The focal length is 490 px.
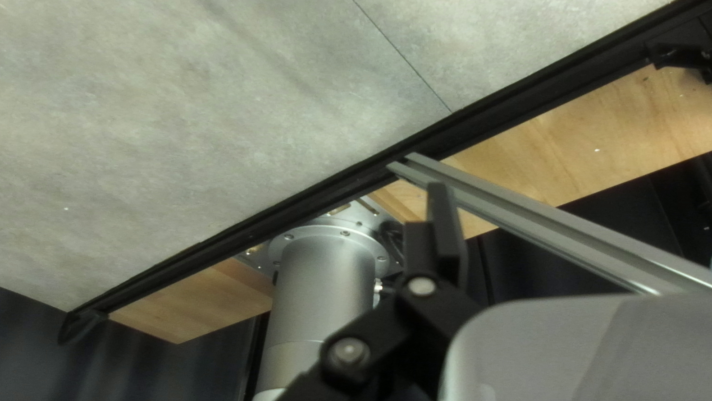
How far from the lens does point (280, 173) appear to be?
0.41 meters

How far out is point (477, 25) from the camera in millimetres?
290

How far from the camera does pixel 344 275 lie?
45.0cm

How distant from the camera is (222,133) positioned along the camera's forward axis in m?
0.38

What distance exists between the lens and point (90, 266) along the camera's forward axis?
567 mm

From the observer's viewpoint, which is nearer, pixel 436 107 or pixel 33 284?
pixel 436 107

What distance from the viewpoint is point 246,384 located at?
0.85m

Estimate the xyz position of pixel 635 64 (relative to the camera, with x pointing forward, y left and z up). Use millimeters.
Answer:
(287, -170, 83)

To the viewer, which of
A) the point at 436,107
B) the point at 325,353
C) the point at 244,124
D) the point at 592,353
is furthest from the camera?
the point at 244,124

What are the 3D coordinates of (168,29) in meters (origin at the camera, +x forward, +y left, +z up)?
(0.312, 0.118, 0.109)

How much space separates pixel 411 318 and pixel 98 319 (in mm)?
628

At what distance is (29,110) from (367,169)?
0.858 ft

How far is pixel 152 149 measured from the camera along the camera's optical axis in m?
0.41

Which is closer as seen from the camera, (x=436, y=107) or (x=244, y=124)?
(x=436, y=107)

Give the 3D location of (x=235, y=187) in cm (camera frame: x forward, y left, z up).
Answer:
(43.5, 10.7, 1.2)

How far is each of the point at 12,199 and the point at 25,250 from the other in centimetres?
9.8

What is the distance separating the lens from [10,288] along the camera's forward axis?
0.63 metres

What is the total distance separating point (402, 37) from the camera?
11.89 inches

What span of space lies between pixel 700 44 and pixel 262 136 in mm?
293

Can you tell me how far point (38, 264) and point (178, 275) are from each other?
0.17m

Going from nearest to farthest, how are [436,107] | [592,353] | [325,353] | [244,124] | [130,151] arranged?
[592,353]
[325,353]
[436,107]
[244,124]
[130,151]

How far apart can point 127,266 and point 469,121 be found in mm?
424
